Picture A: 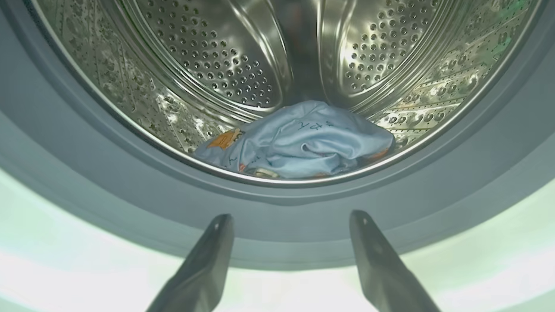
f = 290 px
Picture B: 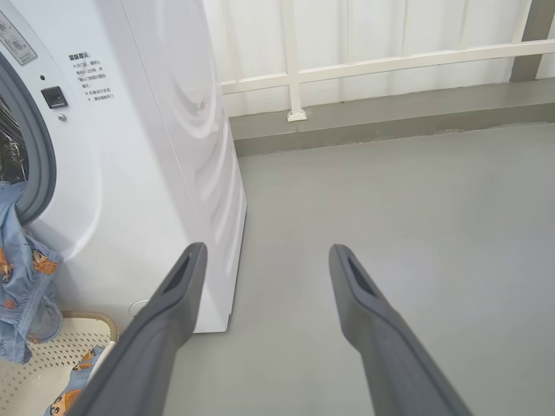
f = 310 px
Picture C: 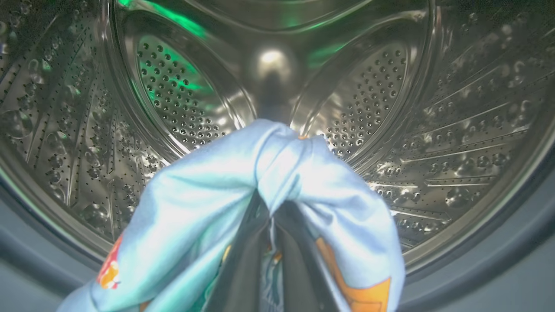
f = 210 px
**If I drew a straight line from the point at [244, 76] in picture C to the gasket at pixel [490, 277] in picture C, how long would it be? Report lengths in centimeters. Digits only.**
32.2

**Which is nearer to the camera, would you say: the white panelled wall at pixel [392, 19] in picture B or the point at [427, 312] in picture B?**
point at [427, 312] in picture B

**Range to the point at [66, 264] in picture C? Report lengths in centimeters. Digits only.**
13.9

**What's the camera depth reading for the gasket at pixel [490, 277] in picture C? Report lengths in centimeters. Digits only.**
10.2

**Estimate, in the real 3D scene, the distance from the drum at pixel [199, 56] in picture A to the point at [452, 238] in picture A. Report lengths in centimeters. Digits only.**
41.2

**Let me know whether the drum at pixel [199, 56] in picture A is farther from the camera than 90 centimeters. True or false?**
false

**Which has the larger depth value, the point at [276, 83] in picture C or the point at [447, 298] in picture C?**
point at [276, 83] in picture C

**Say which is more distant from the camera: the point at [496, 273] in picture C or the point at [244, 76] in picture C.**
point at [244, 76] in picture C

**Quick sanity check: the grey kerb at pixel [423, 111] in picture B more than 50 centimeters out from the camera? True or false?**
true

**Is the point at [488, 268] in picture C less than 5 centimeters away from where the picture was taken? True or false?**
false

